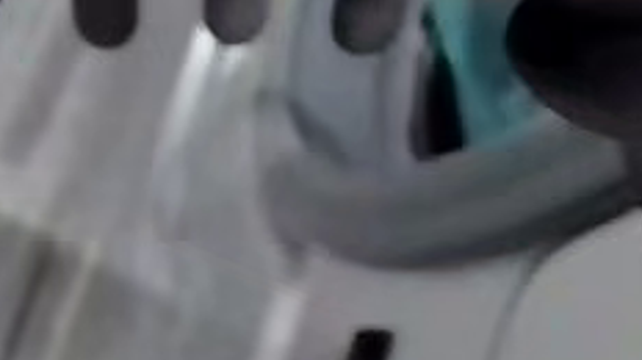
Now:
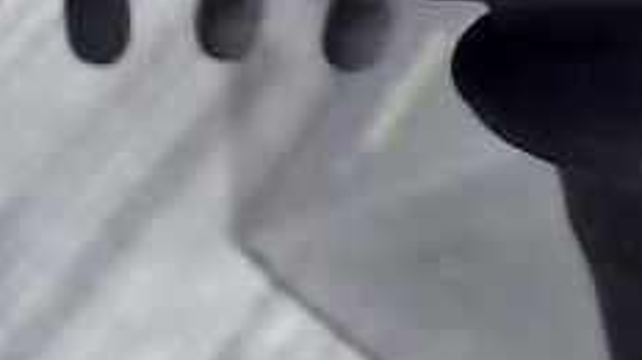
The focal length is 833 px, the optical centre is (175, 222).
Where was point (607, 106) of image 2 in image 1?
on the gripper
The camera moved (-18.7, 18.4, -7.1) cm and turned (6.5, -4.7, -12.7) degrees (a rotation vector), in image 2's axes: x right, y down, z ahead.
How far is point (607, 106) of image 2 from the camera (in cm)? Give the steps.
Match in image 1: it moves with the camera, so can't triangulate
Estimated depth: about 6.0 cm
